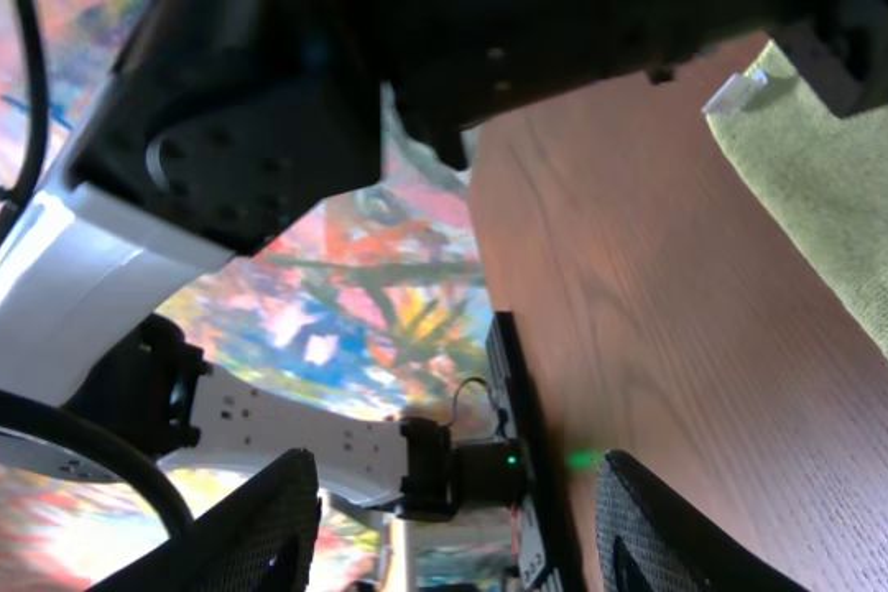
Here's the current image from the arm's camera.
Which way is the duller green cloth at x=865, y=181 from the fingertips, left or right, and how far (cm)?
right: 16.1 centimeters
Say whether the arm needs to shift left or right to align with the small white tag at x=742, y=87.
right
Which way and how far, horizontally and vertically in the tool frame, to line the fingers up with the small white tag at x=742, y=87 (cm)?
right: 14.3 centimeters, then up: 5.5 centimeters
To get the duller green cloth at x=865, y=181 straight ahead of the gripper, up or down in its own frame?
up
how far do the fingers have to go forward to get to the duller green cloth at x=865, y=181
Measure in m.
~0.136 meters
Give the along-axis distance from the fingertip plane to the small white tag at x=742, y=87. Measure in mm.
~213 millimeters
